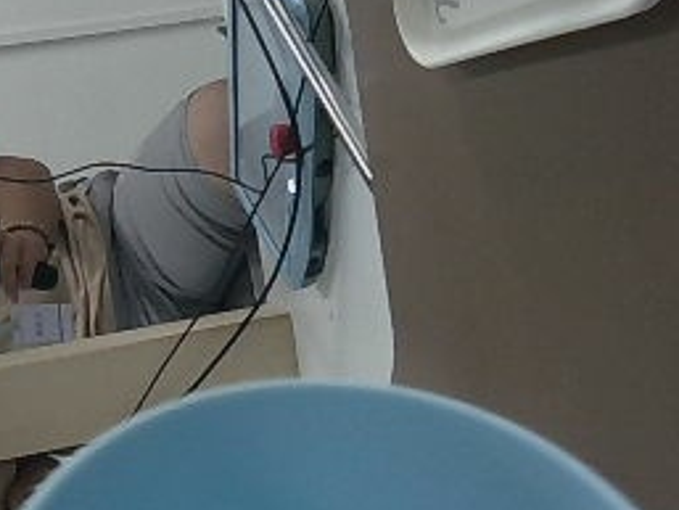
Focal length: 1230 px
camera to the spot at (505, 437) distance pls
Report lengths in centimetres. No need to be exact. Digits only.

19

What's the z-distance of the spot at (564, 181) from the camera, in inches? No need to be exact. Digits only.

19

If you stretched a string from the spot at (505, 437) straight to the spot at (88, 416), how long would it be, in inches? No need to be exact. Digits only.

43

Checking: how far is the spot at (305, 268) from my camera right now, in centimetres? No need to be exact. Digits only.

113

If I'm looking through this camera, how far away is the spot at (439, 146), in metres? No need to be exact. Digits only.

0.59

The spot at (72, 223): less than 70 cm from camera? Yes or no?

No

